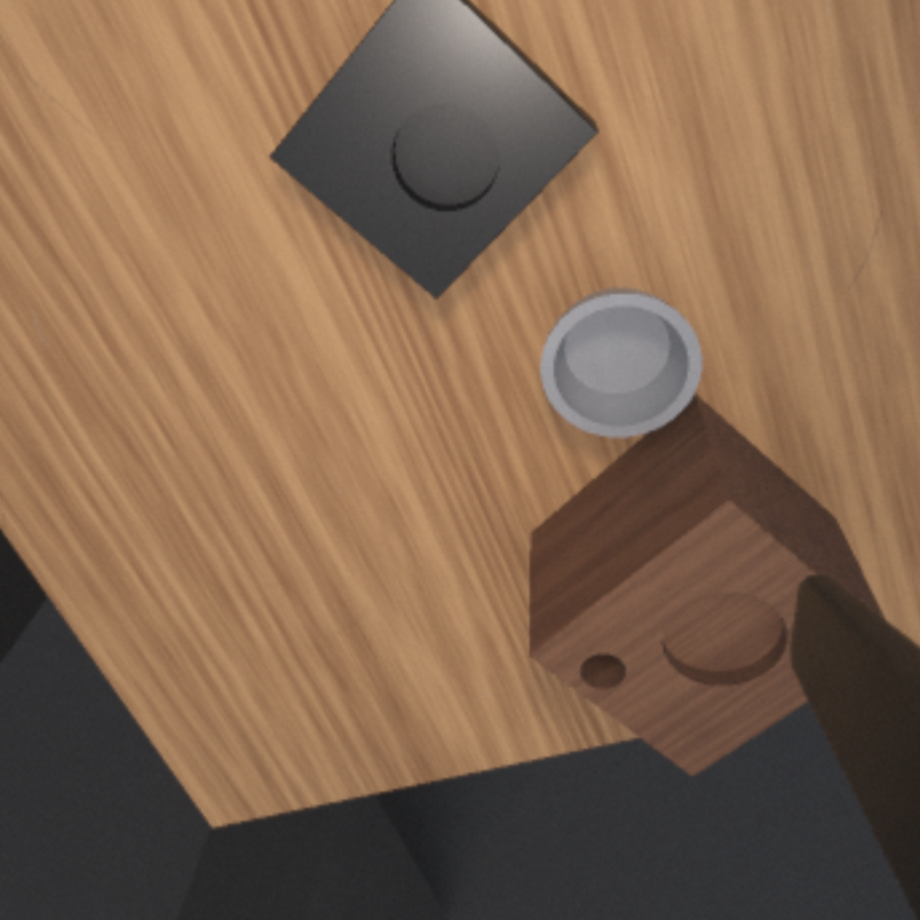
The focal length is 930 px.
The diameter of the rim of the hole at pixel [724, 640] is 4.1 cm.
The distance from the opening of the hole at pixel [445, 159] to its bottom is 0.8 cm.
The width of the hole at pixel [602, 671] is 1.6 cm.
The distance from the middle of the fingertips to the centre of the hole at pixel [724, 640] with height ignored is 17.2 cm.
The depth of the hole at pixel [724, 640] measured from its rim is 0.7 cm.
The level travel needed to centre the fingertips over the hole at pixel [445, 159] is 1.3 cm.
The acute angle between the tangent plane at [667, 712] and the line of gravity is 90 degrees.
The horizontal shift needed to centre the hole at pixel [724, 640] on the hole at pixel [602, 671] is 4.2 cm.
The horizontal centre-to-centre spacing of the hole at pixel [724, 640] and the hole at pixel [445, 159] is 17.4 cm.
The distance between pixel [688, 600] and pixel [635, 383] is 8.3 cm.
